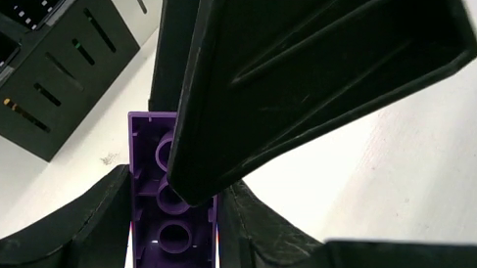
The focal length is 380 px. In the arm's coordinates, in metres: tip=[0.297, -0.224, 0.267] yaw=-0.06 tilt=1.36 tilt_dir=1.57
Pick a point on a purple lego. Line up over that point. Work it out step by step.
Purple lego: pixel (173, 233)
Spot straight below the gripper: (172, 175)
Offset right in the picture ≈ -0.001 m
Offset up in the picture ≈ -0.021 m
Picture right, in the arm's axes = (cos(yaw), sin(yaw)) = (cos(-0.06), sin(-0.06)) = (0.998, -0.060)
Picture up, in the arm's axes = (-sin(yaw), cos(yaw)) = (0.060, 0.998)
Move = offset right · picture right + offset up · picture up = -0.001 · (0.998, -0.060) + (-0.021) · (0.060, 0.998) = (-0.002, -0.021) m
New position = tip + move = (0.297, -0.224) + (-0.002, -0.021) = (0.295, -0.245) m
Length of the move = √((-0.002)² + (-0.021)²) = 0.021 m
Lined up to begin with (within 0.02 m)? 0.021 ≥ 0.02, so no
